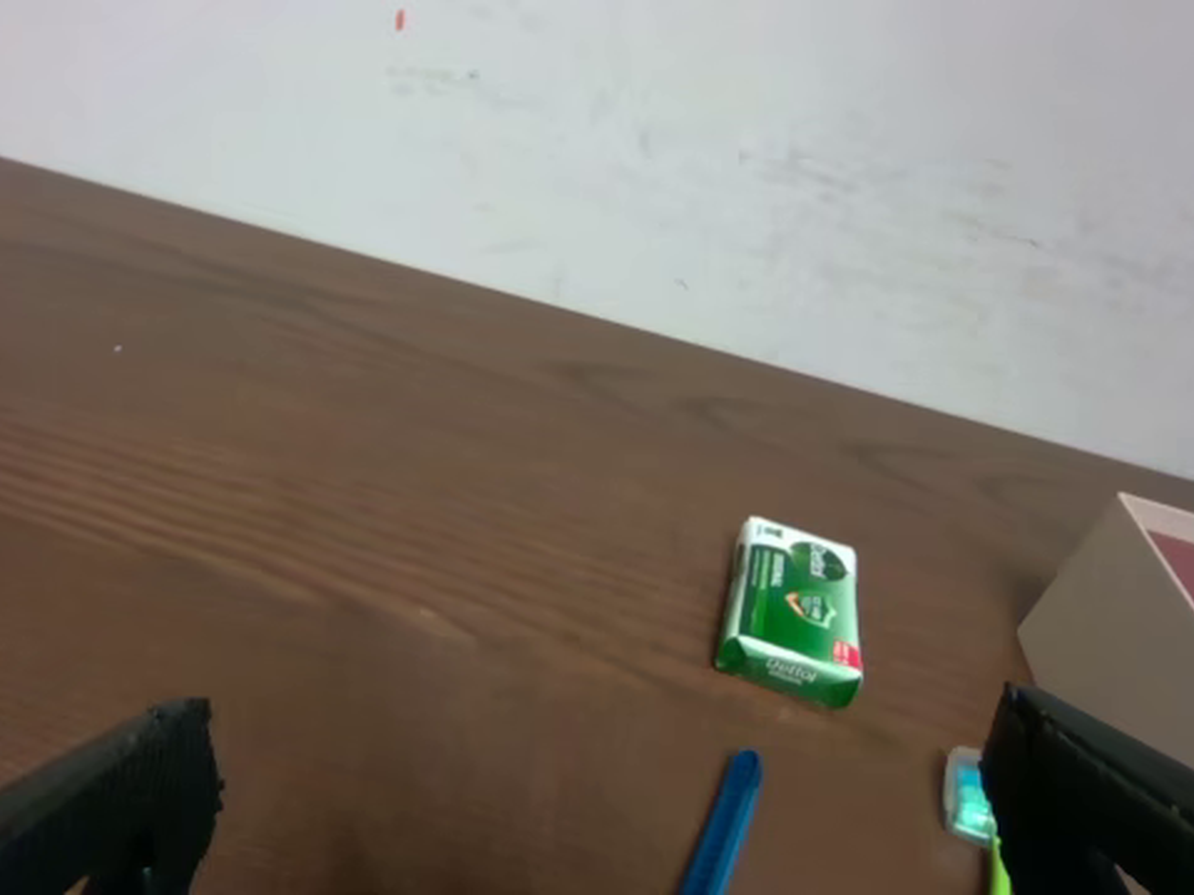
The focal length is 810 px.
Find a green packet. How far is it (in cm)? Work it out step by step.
Location: (787, 642)
Opposite edges: (730, 592), (856, 631)
Apparent size = sqrt((856 - 730)^2 + (631 - 592)^2) = 132 px
True size ≈ 5.5 cm
Depth = focal length * true size / apparent size = 810 * 5.5 / 132 = 33.8 cm
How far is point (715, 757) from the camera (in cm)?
30.5
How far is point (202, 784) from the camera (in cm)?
9.2
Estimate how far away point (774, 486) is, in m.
0.479
